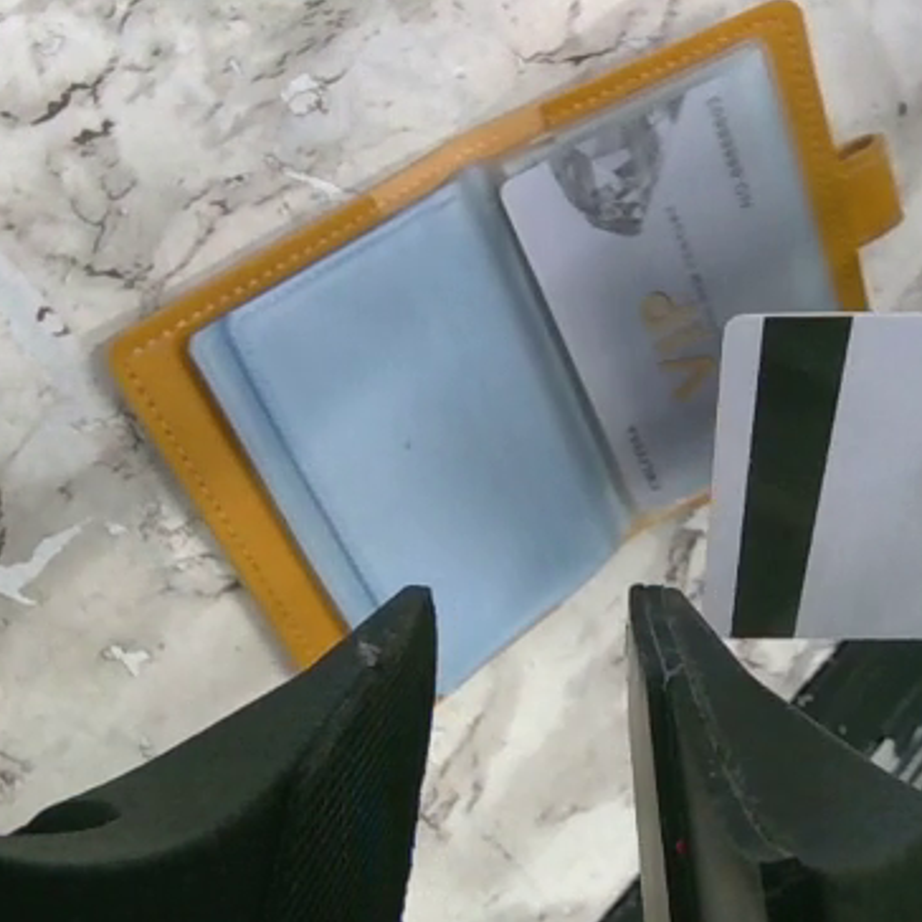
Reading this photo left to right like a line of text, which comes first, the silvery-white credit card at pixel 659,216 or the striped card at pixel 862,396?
The silvery-white credit card.
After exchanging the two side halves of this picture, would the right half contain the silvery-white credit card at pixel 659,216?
No.
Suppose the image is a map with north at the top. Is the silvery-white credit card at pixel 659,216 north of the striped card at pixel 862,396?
Yes.
